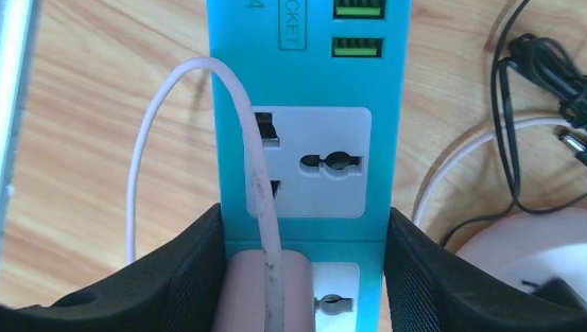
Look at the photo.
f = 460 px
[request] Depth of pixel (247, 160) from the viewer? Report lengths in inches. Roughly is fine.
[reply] Roughly 5 in
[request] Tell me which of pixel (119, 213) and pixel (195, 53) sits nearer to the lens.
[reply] Pixel (195, 53)
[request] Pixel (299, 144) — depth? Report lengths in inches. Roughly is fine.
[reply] Roughly 5 in
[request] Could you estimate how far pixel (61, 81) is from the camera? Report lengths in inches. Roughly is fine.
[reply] Roughly 8 in
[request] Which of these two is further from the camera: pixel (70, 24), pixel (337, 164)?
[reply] Pixel (70, 24)
